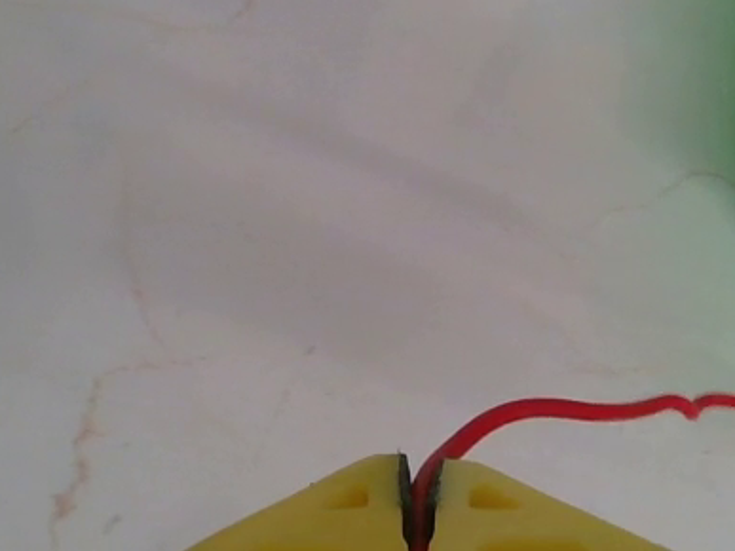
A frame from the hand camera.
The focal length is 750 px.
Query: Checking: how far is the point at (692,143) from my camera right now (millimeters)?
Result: 346mm.
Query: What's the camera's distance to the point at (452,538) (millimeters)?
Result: 72mm.
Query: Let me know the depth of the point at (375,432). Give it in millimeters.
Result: 274mm.
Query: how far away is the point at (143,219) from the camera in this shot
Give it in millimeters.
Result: 282mm.
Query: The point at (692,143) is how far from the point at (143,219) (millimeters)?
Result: 251mm.
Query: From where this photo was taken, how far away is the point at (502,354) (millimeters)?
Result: 294mm.
